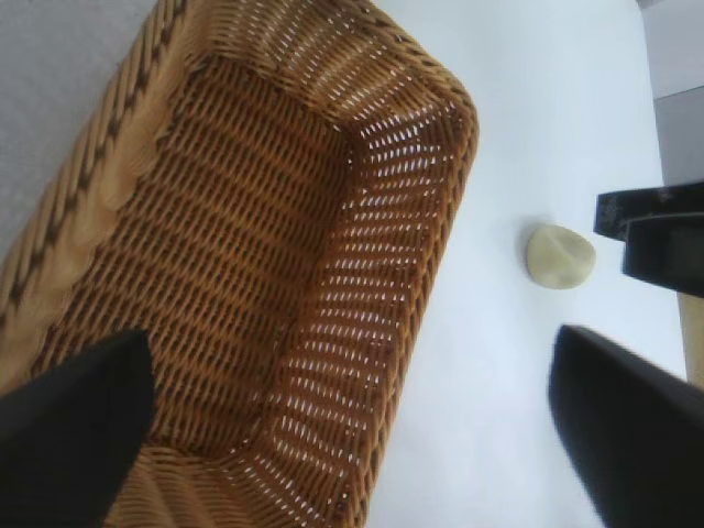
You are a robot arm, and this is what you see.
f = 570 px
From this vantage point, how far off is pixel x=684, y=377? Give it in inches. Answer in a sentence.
Relative to the camera, pixel x=684, y=377 sits at a depth of 26.0in.
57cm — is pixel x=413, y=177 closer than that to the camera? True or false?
True.
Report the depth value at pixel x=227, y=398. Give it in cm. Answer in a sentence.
The estimated depth of pixel x=227, y=398 from the camera is 31.6cm.
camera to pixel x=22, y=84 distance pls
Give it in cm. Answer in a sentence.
From the lens, pixel x=22, y=84 is about 28.9cm away.
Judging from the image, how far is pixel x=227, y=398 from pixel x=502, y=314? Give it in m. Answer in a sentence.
The distance separating pixel x=227, y=398 and pixel x=502, y=314 is roughly 0.262m.
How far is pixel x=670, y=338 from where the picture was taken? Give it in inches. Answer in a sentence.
Pixel x=670, y=338 is at a depth of 25.5in.
